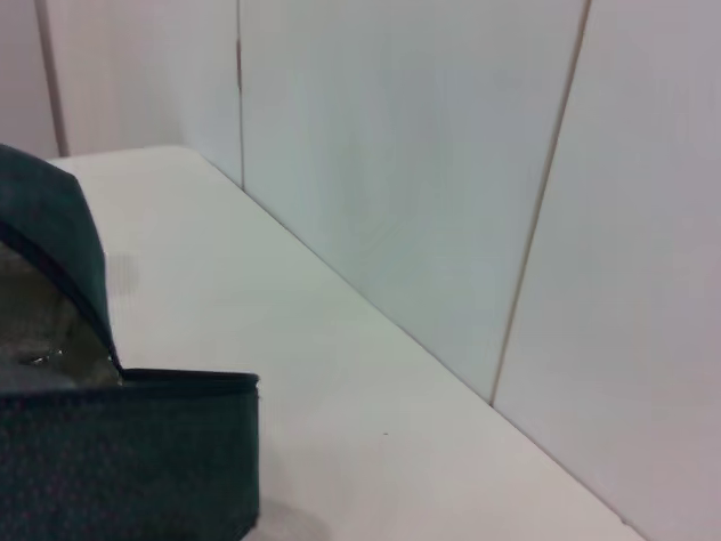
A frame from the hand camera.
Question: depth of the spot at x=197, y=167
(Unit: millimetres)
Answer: I'd say 787mm.

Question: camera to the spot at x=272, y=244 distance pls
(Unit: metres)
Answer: Roughly 0.655m.

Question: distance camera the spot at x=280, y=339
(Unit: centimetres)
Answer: Estimated at 53.2cm.

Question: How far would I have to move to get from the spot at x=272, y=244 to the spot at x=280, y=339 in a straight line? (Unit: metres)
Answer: About 0.148m, straight-line.

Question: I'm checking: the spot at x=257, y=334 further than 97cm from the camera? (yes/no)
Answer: No

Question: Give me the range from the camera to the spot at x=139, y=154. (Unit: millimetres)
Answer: Somewhere near 805mm.

